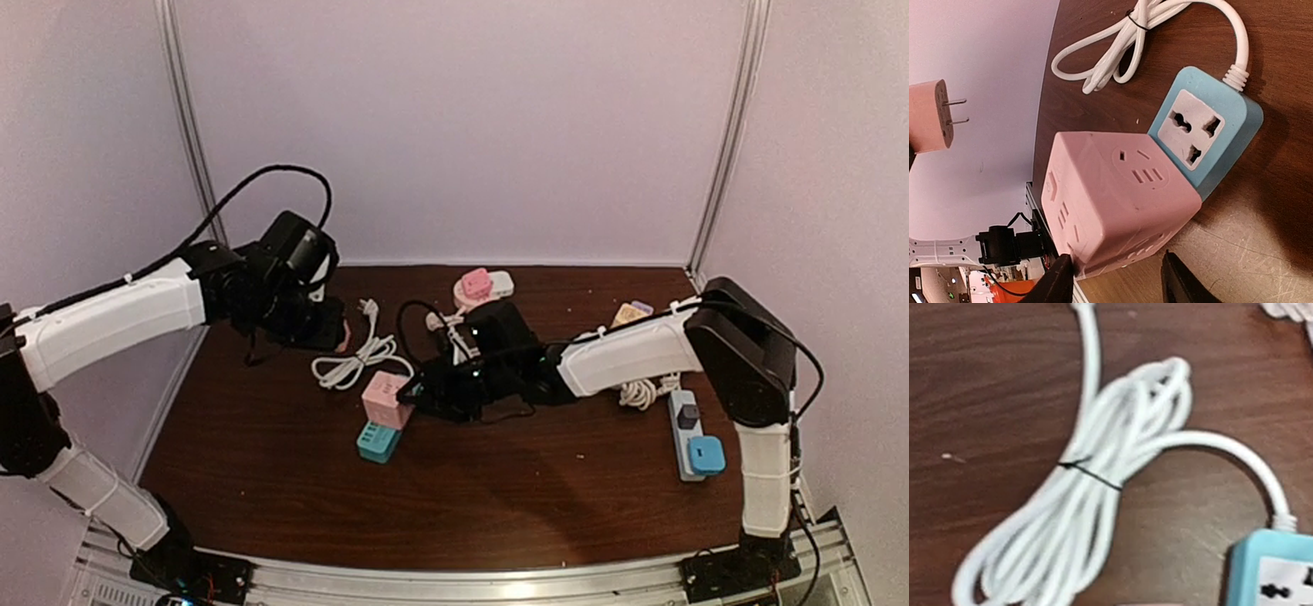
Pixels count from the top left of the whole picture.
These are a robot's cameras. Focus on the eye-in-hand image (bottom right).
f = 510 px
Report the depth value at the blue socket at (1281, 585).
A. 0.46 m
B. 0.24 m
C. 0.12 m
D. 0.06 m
B.
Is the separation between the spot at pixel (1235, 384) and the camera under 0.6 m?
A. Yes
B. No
A.
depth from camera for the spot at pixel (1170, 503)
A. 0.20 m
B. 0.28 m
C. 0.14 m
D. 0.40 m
B.
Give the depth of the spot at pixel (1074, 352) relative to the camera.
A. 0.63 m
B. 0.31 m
B.
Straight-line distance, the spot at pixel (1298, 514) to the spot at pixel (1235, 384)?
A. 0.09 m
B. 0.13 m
A.
